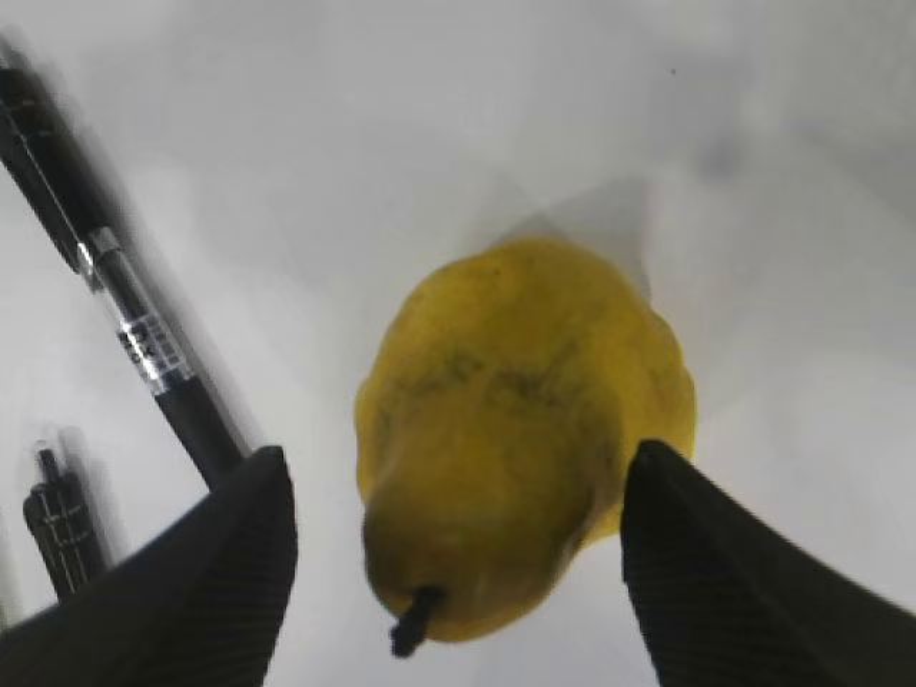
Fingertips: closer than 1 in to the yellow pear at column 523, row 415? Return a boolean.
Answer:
True
